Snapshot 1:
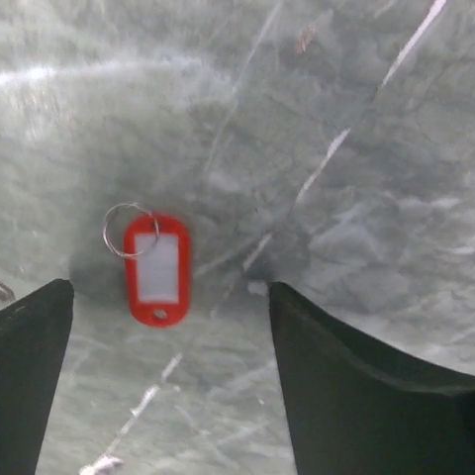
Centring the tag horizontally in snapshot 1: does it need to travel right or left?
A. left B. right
B
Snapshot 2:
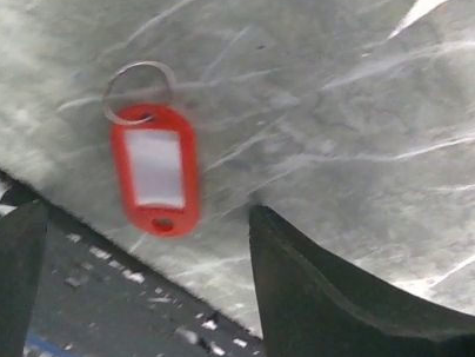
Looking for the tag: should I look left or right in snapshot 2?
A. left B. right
A
